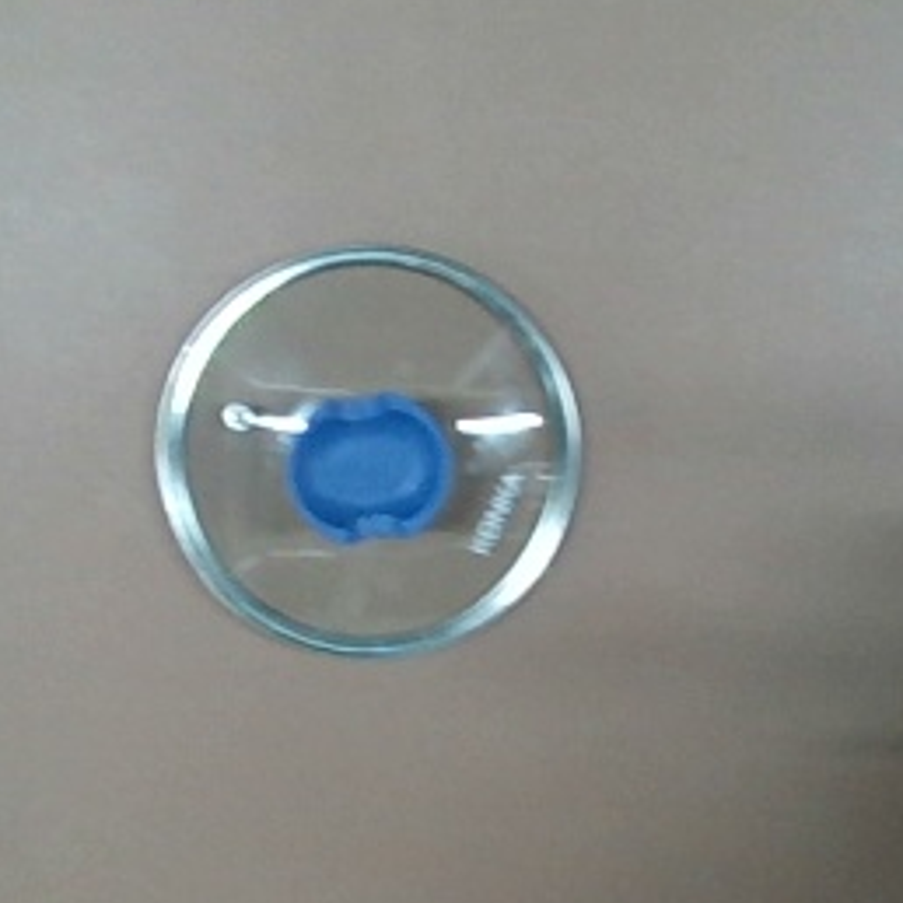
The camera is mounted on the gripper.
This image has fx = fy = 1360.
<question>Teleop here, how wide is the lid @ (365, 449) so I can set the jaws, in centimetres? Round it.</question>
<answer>18cm</answer>
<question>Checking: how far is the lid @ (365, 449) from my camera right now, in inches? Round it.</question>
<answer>20in</answer>
